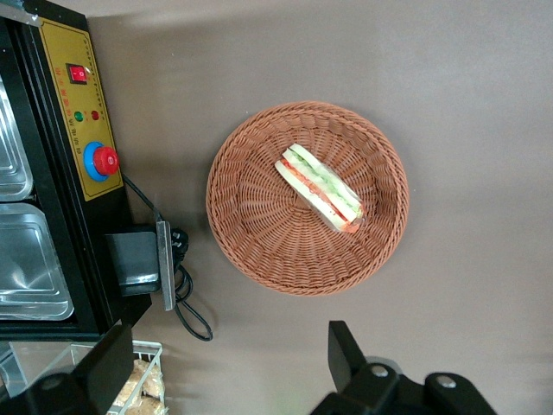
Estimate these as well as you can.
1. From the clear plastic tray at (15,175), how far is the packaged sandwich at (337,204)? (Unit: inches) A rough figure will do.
17 in
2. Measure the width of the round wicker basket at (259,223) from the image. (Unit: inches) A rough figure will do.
12 in
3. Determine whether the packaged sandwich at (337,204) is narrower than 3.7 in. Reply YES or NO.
YES
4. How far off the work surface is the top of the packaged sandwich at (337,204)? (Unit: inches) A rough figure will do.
5 in
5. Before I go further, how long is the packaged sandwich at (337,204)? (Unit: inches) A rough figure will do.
6 in
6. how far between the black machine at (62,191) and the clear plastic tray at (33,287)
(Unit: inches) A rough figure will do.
8 in
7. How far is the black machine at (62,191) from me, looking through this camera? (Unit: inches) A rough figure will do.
17 in
